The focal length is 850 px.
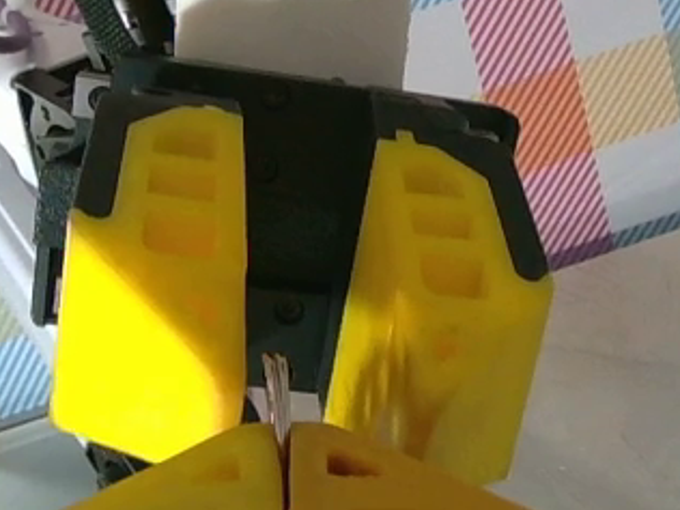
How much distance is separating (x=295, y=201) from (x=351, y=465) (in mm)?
94

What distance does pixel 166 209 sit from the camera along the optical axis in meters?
0.122

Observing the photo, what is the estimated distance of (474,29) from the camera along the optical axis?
741mm

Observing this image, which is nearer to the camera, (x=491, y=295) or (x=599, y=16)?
(x=491, y=295)

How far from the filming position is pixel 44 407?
0.786 metres

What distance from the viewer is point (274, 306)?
0.588ft

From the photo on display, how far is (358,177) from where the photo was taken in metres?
0.173

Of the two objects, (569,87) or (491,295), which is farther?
(569,87)

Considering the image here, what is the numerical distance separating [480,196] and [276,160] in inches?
1.77

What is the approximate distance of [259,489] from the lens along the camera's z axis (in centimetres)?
7.8

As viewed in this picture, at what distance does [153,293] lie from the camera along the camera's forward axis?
109 millimetres

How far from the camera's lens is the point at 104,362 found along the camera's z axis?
0.113 m

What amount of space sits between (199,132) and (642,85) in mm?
727

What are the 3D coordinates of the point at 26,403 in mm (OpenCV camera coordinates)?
(-294, 139, 792)

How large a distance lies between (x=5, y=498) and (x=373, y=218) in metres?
0.634

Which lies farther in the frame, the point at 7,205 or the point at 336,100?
the point at 7,205

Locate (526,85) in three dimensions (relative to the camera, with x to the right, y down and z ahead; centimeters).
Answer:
(16.8, -15.5, 76.8)

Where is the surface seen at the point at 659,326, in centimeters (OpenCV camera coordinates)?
(23.6, 5.1, 65.7)

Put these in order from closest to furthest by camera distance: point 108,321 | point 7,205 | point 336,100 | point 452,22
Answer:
point 108,321, point 336,100, point 7,205, point 452,22

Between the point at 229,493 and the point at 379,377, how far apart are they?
56 millimetres

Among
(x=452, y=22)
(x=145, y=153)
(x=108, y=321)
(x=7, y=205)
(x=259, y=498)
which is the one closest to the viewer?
(x=259, y=498)

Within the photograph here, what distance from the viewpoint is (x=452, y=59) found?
0.747m

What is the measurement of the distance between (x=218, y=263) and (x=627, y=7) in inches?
28.86
